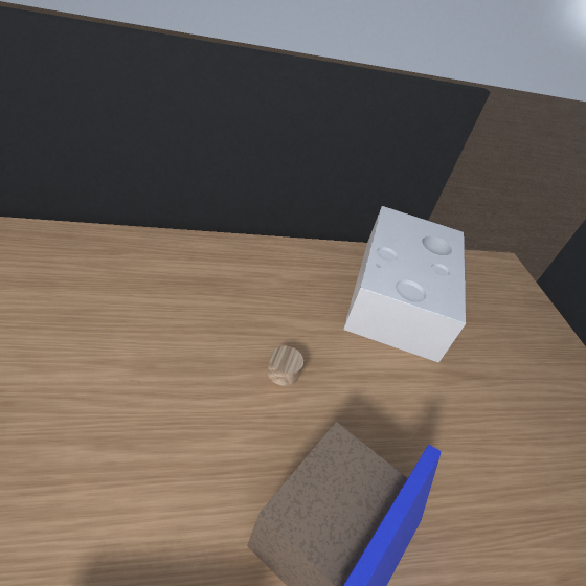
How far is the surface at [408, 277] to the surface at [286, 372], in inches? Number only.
7.1
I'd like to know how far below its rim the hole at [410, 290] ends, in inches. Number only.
0.2
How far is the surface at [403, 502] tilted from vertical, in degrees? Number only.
76
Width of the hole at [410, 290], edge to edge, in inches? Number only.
1.4
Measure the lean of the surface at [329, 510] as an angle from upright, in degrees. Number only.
90
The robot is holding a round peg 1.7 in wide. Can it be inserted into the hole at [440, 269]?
No
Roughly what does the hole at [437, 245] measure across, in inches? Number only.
1.5
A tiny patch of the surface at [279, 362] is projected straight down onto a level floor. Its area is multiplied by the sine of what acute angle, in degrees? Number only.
89
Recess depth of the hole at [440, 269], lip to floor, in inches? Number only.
0.2
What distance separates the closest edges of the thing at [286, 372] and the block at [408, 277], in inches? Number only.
3.2
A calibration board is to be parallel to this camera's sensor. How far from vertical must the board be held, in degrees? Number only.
43
